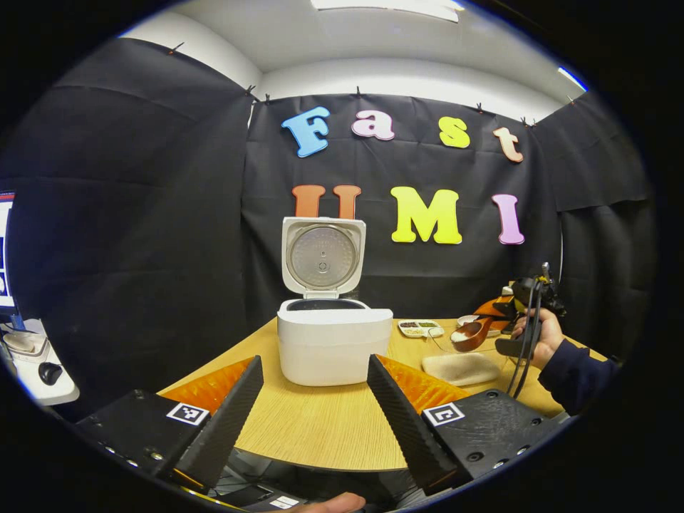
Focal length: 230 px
### Q: distance between the point at (196, 360) and the white rice cooker @ (333, 342)? (Unit: cm)
76.3

### Guess how far the point at (473, 194) is from the lens. (Unit: cm)
98.7

### how far the point at (271, 348) from the point at (280, 115)
(Unit: cm)
130.3

### Range to the white rice cooker @ (333, 342)? (Unit: cm)
37.6

### Where along the depth axis is the point at (196, 360), counting from the camera? (Unit: cm)
71.8

### Depth order question: does the point at (500, 236) come after the point at (271, 348) going away from the camera?
yes

### Figure out the depth difference between the point at (379, 264) and the closer point at (320, 313)
(Unit: cm)
61.3

